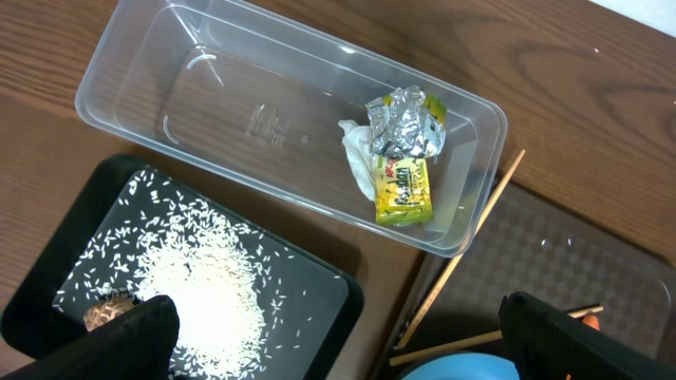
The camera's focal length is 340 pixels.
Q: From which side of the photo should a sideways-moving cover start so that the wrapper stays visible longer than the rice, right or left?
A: Left.
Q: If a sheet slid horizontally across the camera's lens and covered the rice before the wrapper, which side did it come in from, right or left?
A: Left.
